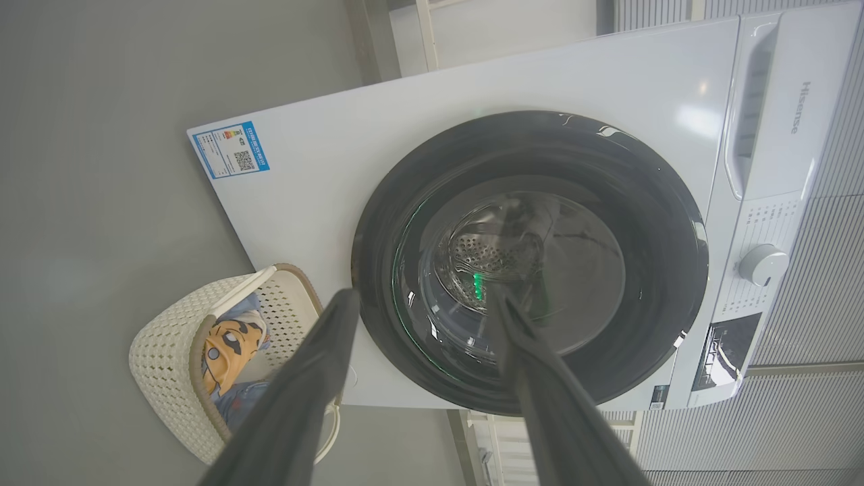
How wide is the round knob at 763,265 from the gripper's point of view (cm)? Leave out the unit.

5.2

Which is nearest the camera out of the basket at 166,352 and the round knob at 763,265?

basket

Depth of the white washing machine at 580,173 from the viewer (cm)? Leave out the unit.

39.4

